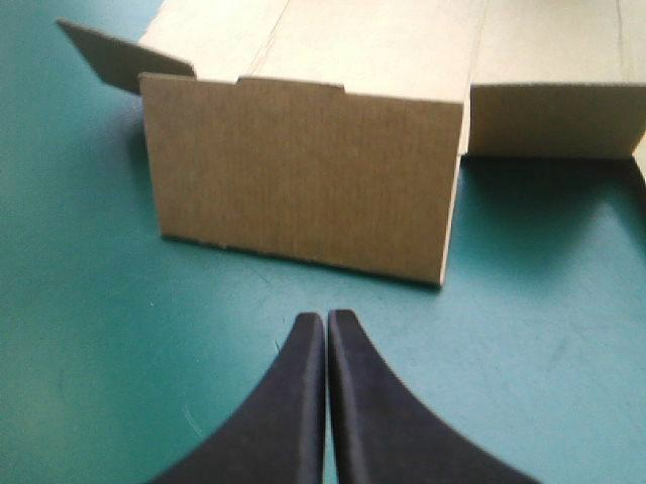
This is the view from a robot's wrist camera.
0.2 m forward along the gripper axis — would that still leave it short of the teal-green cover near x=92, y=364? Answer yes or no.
No.
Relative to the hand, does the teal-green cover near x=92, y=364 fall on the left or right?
Left.
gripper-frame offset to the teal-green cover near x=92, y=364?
Left: 0.108 m, down: 0.078 m, forward: 0.099 m.
